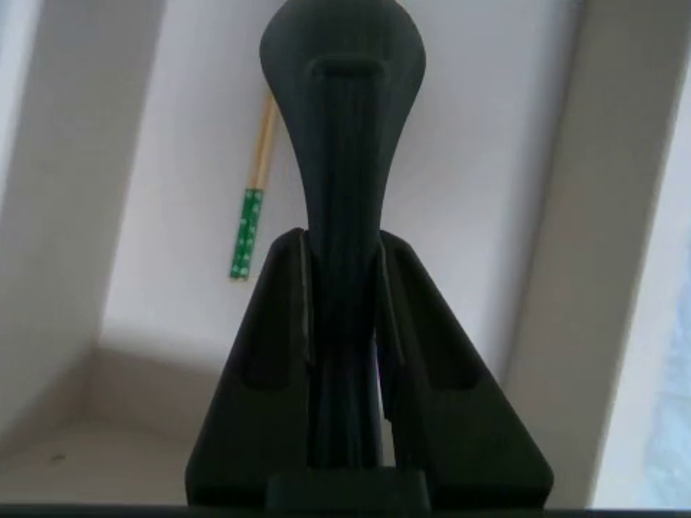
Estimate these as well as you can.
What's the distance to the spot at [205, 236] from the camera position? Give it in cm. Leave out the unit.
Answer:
34
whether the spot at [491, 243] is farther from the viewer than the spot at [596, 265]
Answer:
yes
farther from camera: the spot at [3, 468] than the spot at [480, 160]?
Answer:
no
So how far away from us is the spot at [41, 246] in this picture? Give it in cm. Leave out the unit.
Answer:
25
